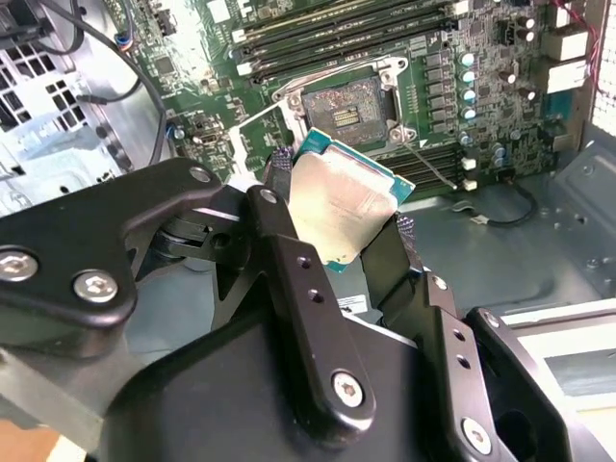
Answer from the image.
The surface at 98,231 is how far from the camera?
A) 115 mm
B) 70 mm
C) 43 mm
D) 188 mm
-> B) 70 mm
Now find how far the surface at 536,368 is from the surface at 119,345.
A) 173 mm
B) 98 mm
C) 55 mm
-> B) 98 mm
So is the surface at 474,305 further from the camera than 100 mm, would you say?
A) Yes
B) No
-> A) Yes
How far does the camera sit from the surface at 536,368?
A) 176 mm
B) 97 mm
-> B) 97 mm
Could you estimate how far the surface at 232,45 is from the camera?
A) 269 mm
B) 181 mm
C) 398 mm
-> A) 269 mm
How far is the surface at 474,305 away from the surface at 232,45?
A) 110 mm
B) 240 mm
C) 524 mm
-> B) 240 mm
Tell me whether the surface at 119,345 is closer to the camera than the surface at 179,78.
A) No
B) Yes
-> B) Yes
